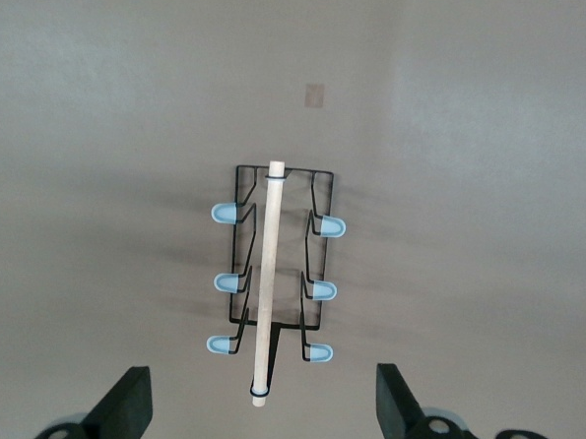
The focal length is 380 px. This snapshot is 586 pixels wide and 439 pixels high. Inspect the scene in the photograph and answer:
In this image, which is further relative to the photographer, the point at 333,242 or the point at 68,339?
the point at 68,339

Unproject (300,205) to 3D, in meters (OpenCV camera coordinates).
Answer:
(0.011, -0.019, 0.527)

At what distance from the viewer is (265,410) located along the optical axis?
0.585m

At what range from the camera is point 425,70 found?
19.23 inches

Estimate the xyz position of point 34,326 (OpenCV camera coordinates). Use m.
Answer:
(-0.398, 0.165, 0.576)

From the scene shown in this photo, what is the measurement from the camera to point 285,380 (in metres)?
0.574

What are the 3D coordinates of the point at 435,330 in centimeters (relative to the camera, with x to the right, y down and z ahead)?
(20.7, 16.1, 55.0)

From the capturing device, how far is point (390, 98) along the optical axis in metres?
0.497

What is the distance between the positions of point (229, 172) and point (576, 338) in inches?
21.48

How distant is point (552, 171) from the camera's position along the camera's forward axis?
1.653 feet

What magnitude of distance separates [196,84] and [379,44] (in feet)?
0.791

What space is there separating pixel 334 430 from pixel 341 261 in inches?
10.84

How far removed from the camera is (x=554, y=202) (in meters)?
0.511

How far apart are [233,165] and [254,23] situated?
18.3 centimetres

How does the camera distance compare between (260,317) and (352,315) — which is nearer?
(260,317)

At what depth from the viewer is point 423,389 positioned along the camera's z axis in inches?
22.33

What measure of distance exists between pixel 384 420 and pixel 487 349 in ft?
1.648

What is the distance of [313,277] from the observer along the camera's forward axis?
0.544m

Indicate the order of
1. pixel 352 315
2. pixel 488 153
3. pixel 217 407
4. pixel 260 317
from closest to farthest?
pixel 260 317, pixel 488 153, pixel 352 315, pixel 217 407

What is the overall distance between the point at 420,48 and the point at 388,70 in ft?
0.151

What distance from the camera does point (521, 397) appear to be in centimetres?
56.2

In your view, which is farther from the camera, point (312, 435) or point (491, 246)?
point (312, 435)

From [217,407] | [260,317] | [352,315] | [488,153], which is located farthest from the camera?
[217,407]
